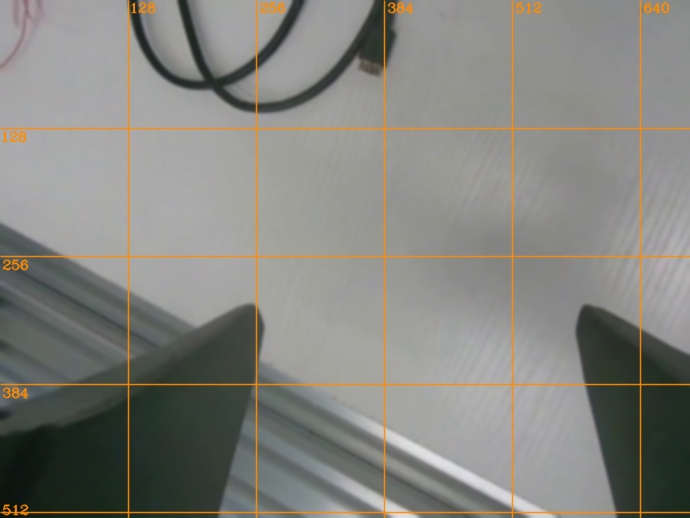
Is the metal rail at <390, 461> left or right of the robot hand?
left

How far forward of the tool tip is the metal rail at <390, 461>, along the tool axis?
roughly 1.3 inches

